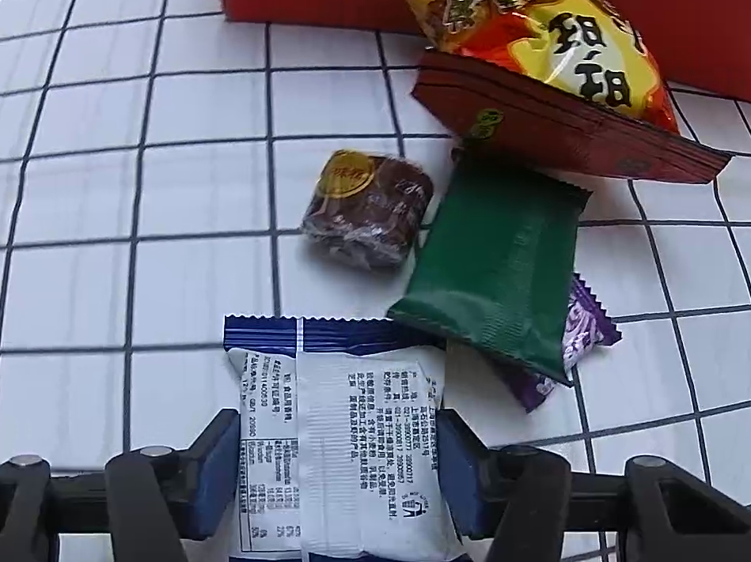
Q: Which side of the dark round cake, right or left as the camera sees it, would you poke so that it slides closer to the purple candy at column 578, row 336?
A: left
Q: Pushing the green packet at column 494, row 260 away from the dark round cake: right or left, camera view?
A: right
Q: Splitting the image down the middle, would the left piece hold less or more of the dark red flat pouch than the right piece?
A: less
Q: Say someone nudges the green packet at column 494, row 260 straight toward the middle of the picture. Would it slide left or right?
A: left
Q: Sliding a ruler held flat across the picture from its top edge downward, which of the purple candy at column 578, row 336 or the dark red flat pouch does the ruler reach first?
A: the dark red flat pouch
